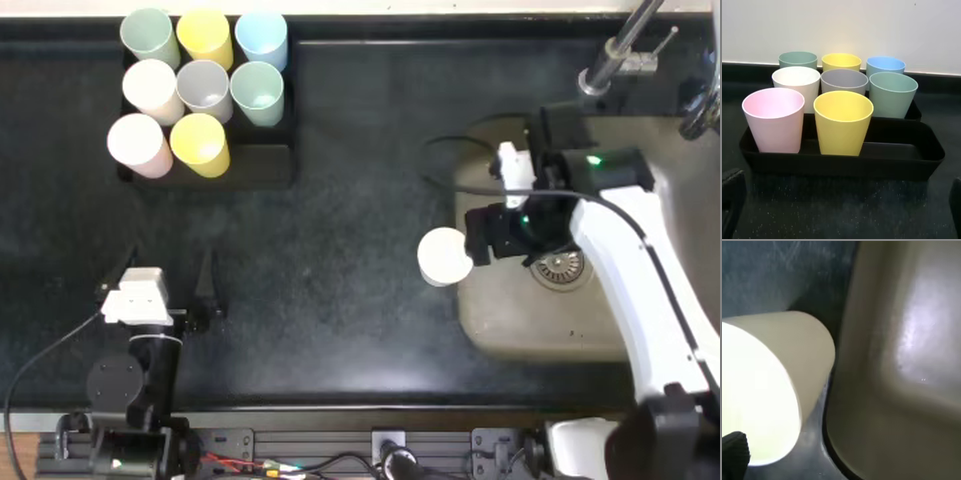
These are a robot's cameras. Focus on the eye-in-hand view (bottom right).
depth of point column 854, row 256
6.5 in, roughly.
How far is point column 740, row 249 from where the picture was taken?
Approximately 7.1 in.
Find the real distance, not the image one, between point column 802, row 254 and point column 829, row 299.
It's about 1.3 in.
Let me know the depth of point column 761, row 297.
I'd say 7.5 in.
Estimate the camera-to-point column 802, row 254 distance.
It's about 6.7 in away.
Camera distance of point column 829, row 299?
7.1 in or so.
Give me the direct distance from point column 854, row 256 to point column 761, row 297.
Estimated: 2.9 in.
